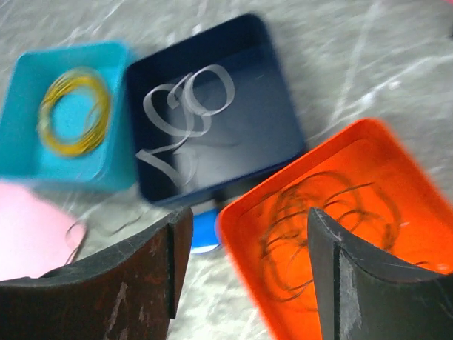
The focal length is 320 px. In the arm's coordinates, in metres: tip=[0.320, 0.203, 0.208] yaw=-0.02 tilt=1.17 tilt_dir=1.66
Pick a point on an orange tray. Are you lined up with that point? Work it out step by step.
Orange tray: at (361, 157)
Going straight down, the gripper lands at: (307, 246)
Error right in the image ≈ 0.061 m
Error up in the image ≈ 0.091 m
Image right, in the arm's axes = (cos(yaw), sin(yaw)) = (cos(-0.02), sin(-0.02)) = (1.000, -0.020)
Image up, in the arm's axes = (-sin(yaw), cos(yaw)) = (0.020, 1.000)
Move = error right × image right + error up × image up = 0.061 × (1.000, -0.020) + 0.091 × (0.020, 1.000) = (0.063, 0.090) m
Target = tip + move = (0.320, 0.203) + (0.063, 0.090) = (0.383, 0.293) m
Distance to move = √(0.063² + 0.090²) = 0.110 m
Lined up (within 0.02 m)? 0.110 ≥ 0.02, so no
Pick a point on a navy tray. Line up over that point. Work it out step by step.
Navy tray: at (252, 142)
Going straight down, the gripper lands at: (307, 246)
Error right in the image ≈ -0.058 m
Error up in the image ≈ 0.121 m
Image right, in the arm's axes = (cos(yaw), sin(yaw)) = (cos(-0.02), sin(-0.02)) = (1.000, -0.020)
Image up, in the arm's axes = (-sin(yaw), cos(yaw)) = (0.020, 1.000)
Move = error right × image right + error up × image up = -0.058 × (1.000, -0.020) + 0.121 × (0.020, 1.000) = (-0.056, 0.122) m
Target = tip + move = (0.320, 0.203) + (-0.056, 0.122) = (0.264, 0.325) m
Distance to move = √((-0.056)² + 0.122²) = 0.134 m
Lined up already (within 0.02 m)? 0.134 ≥ 0.02, so no
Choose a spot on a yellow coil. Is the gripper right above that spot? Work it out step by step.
Yellow coil: at (80, 78)
Going straight down, the gripper lands at: (307, 246)
Error right in the image ≈ -0.315 m
Error up in the image ≈ 0.242 m
Image right, in the arm's axes = (cos(yaw), sin(yaw)) = (cos(-0.02), sin(-0.02)) = (1.000, -0.020)
Image up, in the arm's axes = (-sin(yaw), cos(yaw)) = (0.020, 1.000)
Move = error right × image right + error up × image up = -0.315 × (1.000, -0.020) + 0.242 × (0.020, 1.000) = (-0.310, 0.248) m
Target = tip + move = (0.320, 0.203) + (-0.310, 0.248) = (0.010, 0.451) m
Distance to move = √((-0.310)² + 0.248²) = 0.397 m
Lined up (within 0.02 m)? 0.397 ≥ 0.02, so no
